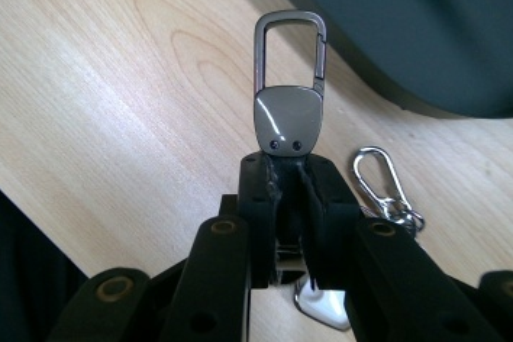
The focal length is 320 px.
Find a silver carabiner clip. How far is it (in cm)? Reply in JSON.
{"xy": [394, 207], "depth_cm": 17.4}
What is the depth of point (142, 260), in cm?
18.7
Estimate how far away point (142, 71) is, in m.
0.17
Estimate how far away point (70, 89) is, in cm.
17.7
